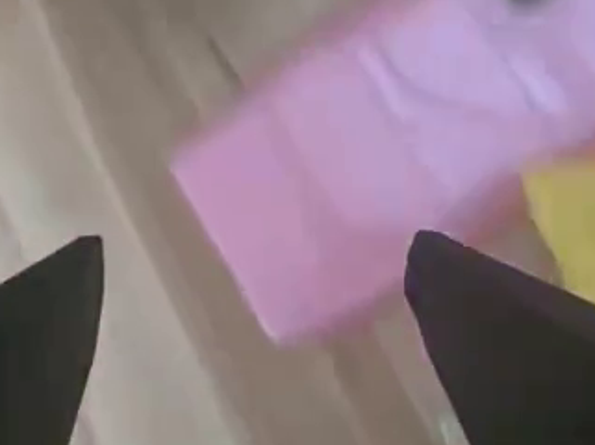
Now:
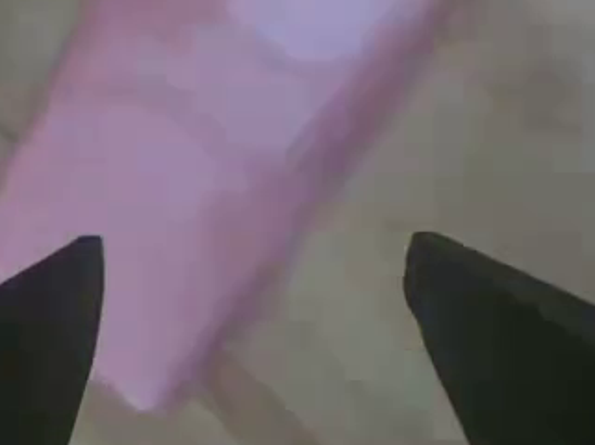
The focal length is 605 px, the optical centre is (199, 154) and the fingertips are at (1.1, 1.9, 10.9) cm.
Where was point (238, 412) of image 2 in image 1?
[356, 370]
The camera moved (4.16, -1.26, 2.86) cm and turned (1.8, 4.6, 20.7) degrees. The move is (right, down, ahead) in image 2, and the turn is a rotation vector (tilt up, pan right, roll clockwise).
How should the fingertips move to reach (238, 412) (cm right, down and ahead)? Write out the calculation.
Same point in image 1: (356, 370)
Lens distortion: small
Without the rotation = (356, 370) rotated by (-1.8, -4.6, -20.7) degrees = (376, 326)
Shift in x = 376 - 238 = 138 px
Pixels from centre = 376 - 199 = 177 px
Depth = (focal length * move right - pixels from centre * move ahead) / shift = (605 * 4.16 - 177 * 2.86) / 138 = (2516.8 - 506.22) / 138 = 2010.58 / 138 = 14.6 cm
Right of the camera = (x - centre x) * depth / focal length = (238 - 199) * 14.6 / 605 = 0.9 cm
Down from the camera = (y - centre y) * depth / focal length = (412 - 154) * 14.6 / 605 = 6.2 cm
From the fingertips = (right, down, depth) - fingertips = (0.9, 6.2, 14.6) - (1.1, 1.9, 10.9) = (-0.2, 4.3, 3.7) cm
Between the fingers? no
